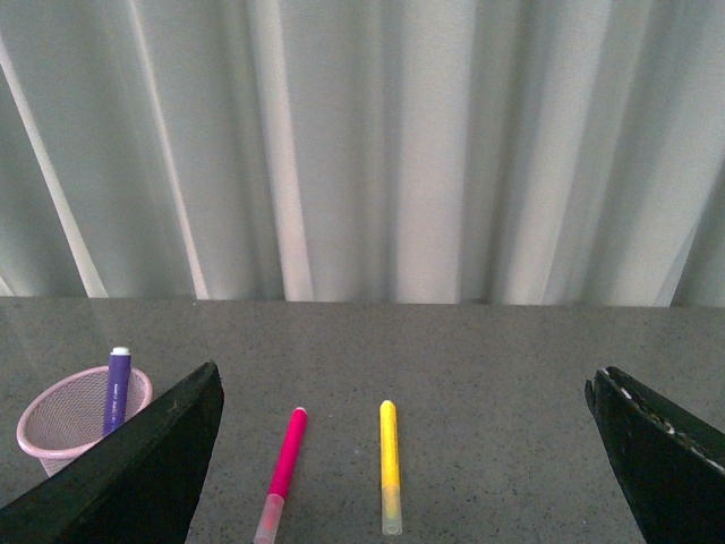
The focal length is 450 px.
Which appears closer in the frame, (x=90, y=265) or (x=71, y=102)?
(x=71, y=102)

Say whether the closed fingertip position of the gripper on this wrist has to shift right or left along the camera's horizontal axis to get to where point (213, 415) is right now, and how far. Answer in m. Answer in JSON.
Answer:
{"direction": "left", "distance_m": 0.039}

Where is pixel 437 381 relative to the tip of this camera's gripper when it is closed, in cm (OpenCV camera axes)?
(7.6, 9.3, 40.3)

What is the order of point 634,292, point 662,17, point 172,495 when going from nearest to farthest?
point 172,495
point 662,17
point 634,292

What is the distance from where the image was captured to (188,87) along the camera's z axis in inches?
20.08

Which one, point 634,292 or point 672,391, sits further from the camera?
point 634,292

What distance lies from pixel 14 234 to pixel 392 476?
62.7 cm

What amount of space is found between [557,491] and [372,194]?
405mm

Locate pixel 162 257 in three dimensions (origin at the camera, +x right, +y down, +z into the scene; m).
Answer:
(-0.307, -0.030, 0.690)

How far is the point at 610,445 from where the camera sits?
9.2 centimetres

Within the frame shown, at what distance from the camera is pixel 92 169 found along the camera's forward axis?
22.75 inches

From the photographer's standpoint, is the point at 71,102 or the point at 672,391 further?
the point at 71,102

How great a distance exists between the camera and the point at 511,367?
521 mm

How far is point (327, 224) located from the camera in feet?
1.977

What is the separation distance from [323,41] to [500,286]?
0.403m

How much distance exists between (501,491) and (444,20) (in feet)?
1.501

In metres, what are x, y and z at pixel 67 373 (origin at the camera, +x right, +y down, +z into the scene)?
(-0.347, 0.113, 0.525)

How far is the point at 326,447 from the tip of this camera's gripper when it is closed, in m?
0.356

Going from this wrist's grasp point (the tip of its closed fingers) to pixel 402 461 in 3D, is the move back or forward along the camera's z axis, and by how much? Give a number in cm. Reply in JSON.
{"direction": "forward", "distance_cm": 31.0}

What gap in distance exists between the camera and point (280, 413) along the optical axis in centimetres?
46.7

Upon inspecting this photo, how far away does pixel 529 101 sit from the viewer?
20.79 inches

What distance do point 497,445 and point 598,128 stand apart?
38.1 centimetres

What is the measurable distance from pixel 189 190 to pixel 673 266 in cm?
64.9

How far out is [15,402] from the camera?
1.596 ft

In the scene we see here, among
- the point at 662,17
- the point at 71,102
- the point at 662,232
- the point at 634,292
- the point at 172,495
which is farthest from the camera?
the point at 634,292

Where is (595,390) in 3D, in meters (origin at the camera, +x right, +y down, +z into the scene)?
(0.051, 0.025, 0.098)

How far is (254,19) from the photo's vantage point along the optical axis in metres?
0.490
